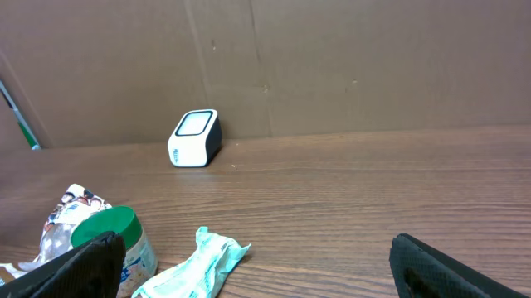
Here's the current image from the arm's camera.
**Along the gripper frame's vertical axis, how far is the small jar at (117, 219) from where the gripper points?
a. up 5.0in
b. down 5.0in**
b

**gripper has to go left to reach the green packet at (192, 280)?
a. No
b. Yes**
b

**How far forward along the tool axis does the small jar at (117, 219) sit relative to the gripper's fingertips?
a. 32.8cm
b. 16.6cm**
b

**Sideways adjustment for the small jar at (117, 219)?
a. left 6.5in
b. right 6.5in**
a

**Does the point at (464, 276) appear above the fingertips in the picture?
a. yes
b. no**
b

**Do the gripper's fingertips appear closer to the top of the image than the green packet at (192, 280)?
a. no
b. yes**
b

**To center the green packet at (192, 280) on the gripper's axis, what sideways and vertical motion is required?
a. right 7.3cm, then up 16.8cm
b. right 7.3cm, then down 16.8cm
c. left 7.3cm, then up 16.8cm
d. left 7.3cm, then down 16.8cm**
d

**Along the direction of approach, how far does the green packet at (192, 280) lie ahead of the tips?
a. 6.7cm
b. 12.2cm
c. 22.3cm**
b

